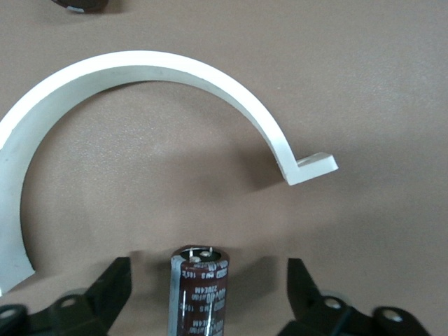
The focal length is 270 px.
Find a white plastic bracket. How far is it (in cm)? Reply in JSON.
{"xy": [161, 66], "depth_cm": 12.8}
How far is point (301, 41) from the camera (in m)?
0.152
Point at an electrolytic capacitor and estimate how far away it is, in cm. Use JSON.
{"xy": [199, 294], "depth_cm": 12.8}
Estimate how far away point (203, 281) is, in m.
0.128
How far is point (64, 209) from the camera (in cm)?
15.2
